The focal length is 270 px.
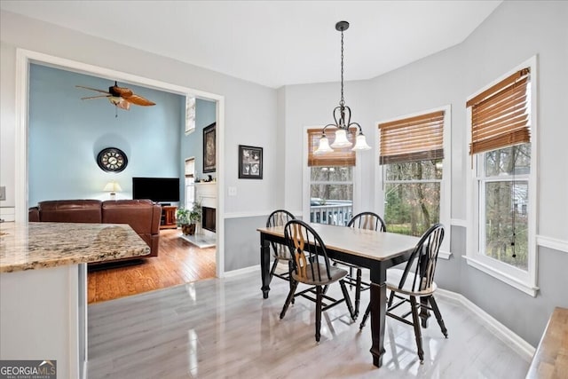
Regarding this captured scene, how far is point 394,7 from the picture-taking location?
2301 millimetres

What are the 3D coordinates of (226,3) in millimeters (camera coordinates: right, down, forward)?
(-480, -1561, 2275)

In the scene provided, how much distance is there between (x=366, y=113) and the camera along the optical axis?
12.4 ft

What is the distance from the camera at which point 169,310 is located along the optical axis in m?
2.68

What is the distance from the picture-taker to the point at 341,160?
12.7 ft

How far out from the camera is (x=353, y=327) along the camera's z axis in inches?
92.2

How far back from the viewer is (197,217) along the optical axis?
664 centimetres

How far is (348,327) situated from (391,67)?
306cm

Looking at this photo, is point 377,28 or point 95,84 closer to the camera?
point 377,28

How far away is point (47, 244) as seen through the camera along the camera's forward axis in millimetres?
1213

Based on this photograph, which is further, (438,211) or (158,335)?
(438,211)

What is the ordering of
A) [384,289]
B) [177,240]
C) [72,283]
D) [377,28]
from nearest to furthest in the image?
[72,283], [384,289], [377,28], [177,240]

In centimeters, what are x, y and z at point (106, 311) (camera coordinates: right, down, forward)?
(-172, 119, 263)

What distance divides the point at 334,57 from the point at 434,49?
42.6 inches

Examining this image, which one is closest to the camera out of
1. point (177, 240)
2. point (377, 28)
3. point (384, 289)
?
point (384, 289)

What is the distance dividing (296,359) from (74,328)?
4.64ft

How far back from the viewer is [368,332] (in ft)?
7.41

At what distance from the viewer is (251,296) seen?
299cm

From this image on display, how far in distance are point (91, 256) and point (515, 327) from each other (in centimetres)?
284

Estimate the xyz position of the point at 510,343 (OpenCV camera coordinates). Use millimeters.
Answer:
(1730, 1171, 2072)

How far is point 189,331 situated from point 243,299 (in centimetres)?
74

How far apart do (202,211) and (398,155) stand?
4.77 metres

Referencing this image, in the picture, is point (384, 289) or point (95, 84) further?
point (95, 84)
